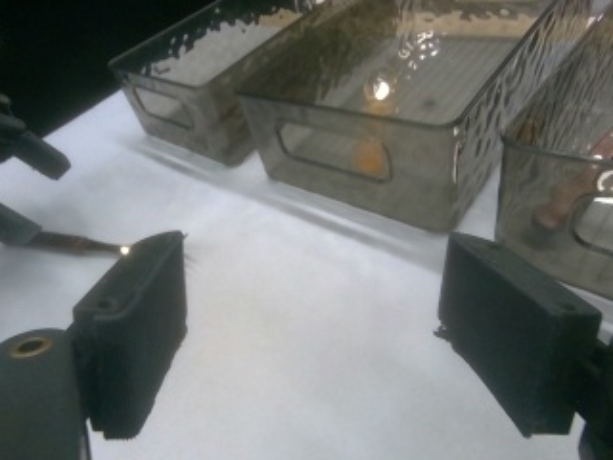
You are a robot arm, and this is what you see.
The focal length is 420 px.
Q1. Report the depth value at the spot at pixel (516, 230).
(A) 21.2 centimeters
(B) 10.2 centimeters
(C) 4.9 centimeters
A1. A

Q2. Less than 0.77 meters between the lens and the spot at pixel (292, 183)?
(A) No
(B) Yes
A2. B

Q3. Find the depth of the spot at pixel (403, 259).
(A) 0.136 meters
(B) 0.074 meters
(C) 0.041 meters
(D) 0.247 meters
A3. D

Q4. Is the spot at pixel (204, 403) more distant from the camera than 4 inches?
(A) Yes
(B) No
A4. A

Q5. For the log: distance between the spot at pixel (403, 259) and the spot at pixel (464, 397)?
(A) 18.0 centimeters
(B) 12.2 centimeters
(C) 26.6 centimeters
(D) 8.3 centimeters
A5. D

